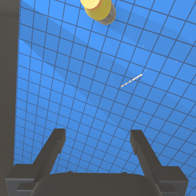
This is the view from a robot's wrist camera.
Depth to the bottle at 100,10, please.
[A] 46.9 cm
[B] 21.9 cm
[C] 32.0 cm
[B] 21.9 cm
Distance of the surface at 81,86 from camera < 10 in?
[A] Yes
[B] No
[B] No
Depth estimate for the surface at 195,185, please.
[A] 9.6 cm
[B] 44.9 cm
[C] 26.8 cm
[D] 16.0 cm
[B] 44.9 cm
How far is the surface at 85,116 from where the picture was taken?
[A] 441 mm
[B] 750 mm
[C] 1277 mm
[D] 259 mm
[A] 441 mm
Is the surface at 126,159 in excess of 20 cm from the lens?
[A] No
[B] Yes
[B] Yes
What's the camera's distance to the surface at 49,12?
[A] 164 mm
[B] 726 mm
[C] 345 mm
[C] 345 mm
